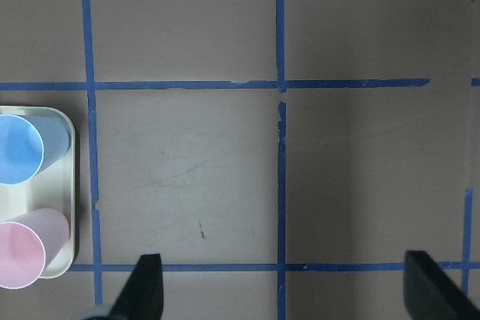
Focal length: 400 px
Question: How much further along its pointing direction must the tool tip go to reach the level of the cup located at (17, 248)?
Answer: 30.2 centimetres.

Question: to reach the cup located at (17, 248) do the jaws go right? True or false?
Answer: False.

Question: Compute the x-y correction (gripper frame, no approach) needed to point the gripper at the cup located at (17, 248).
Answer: 29.7 centimetres to the left / 13.6 centimetres down.

